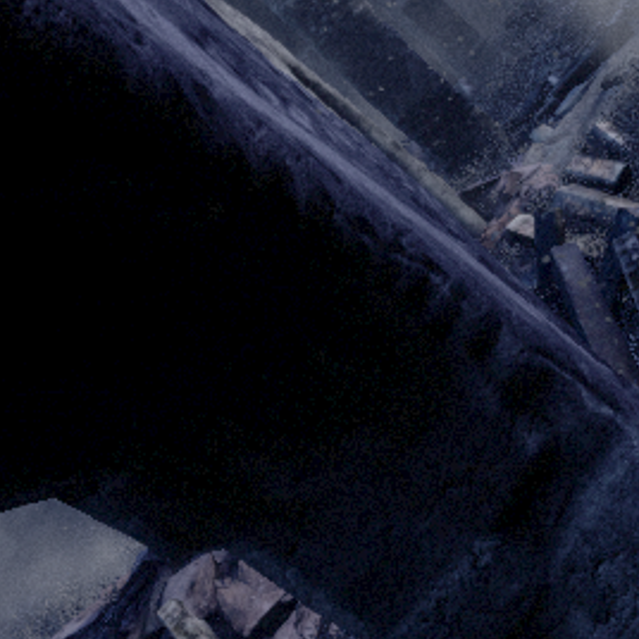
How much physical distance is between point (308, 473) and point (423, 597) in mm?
474

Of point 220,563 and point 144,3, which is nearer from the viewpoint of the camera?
point 144,3

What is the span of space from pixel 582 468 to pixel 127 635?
6.39 meters

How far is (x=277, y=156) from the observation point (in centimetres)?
130

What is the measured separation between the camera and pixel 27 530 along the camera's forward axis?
1560cm

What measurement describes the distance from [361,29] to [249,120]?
8.78 metres

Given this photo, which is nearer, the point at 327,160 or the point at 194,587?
the point at 327,160

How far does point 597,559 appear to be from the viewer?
6.52 ft

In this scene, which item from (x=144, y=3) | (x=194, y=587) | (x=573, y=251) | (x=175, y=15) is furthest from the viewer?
(x=194, y=587)

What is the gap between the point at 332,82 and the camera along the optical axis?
1364cm

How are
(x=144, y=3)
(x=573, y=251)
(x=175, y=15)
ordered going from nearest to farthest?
(x=144, y=3) < (x=175, y=15) < (x=573, y=251)

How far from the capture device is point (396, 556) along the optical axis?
1.96 meters

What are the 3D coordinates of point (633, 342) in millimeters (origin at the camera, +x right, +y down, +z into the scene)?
(1999, 133, 4764)

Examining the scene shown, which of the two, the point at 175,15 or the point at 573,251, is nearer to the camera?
the point at 175,15

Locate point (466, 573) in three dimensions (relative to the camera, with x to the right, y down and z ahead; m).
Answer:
(0.36, 0.58, 1.97)

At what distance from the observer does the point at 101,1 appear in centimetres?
103

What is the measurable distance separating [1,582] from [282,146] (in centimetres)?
1610

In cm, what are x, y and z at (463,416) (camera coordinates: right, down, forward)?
(35, 21, 185)

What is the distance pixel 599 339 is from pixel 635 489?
284 cm

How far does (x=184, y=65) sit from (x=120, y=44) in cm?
27

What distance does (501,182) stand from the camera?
26.7 feet

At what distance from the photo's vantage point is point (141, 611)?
25.5 feet

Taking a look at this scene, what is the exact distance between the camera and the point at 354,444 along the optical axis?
1786mm
